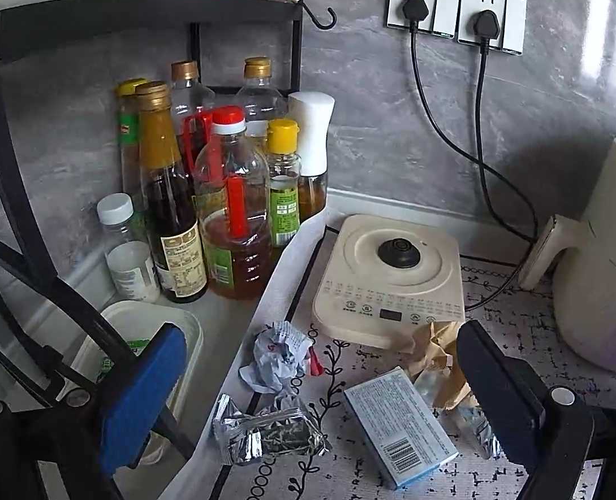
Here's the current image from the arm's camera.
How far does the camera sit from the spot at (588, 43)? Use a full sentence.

The camera depth at the spot at (588, 43) is 28.2 cm.

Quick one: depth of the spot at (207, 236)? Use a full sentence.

The distance between the lens and the spot at (207, 236) is 36.8 cm.

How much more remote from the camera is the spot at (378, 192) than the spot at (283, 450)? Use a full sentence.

Behind the spot at (283, 450), at a greater camera distance, sits the spot at (378, 192), by 25.3 cm.

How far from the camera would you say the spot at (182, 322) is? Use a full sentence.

The distance from the camera to the spot at (182, 322) is 35.8 cm.

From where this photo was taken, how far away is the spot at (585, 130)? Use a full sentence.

The camera sees the spot at (585, 130) at a depth of 35.2 cm.

